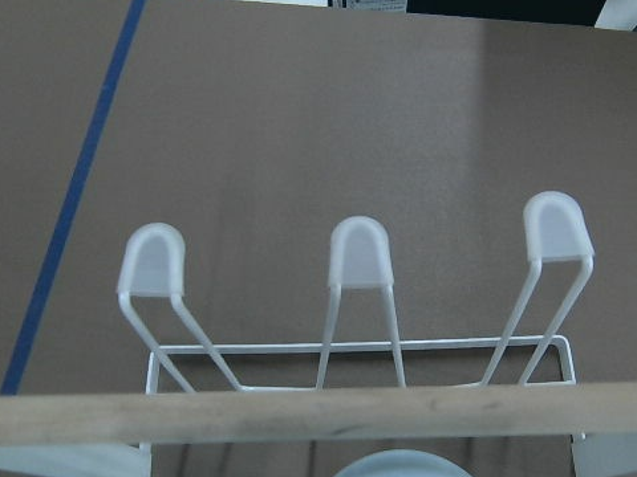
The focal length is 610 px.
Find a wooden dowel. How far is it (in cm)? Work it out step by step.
Position in the image: (491, 411)
Opposite edges: (363, 388), (364, 437)
Apparent size = sqrt((364 - 363)**2 + (437 - 388)**2) = 49 px
Real size ~ 1.3 cm
Depth = focal length * real size / apparent size = 610 * 1.3 / 49 = 16.2 cm
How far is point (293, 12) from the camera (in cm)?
43.3
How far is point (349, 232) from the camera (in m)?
0.20
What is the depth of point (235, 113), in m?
0.40
